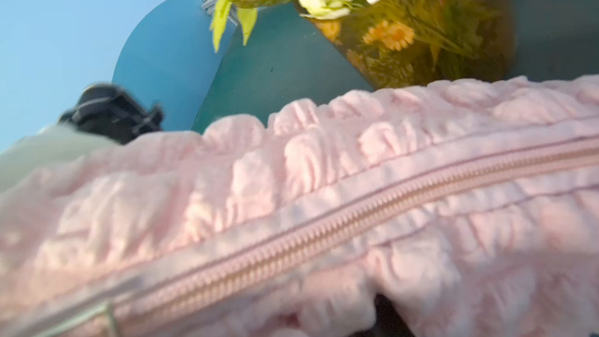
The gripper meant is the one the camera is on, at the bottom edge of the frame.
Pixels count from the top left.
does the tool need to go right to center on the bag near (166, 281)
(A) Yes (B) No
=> (B)
